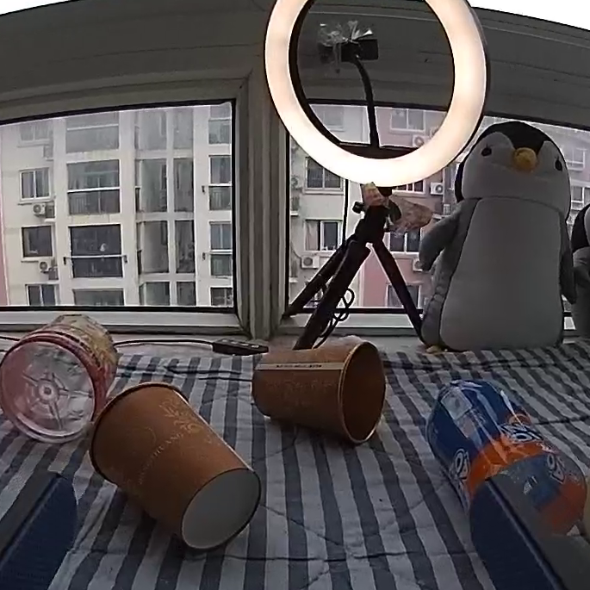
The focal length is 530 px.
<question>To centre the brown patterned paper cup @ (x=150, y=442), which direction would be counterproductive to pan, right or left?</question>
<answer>right</answer>
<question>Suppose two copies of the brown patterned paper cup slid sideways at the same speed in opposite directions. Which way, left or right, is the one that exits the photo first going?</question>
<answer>left</answer>
